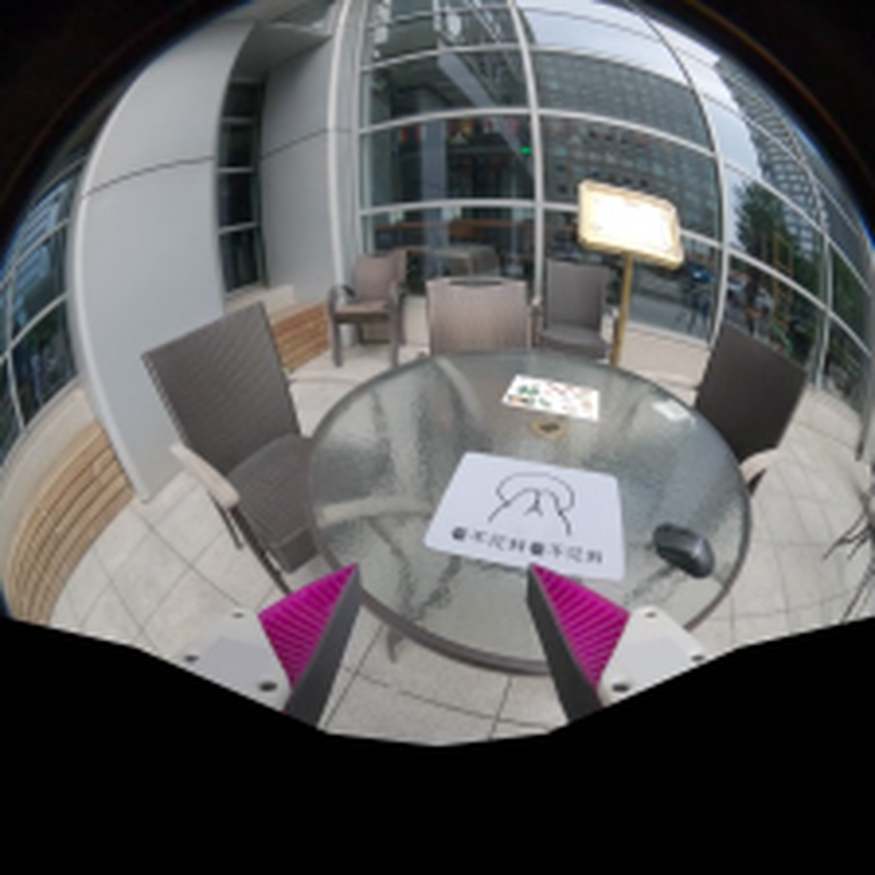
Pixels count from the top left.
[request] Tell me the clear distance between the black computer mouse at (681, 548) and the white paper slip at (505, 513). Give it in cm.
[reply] 4.2
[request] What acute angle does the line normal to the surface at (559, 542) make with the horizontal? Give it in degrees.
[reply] 89
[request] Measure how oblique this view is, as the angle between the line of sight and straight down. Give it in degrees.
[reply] 55
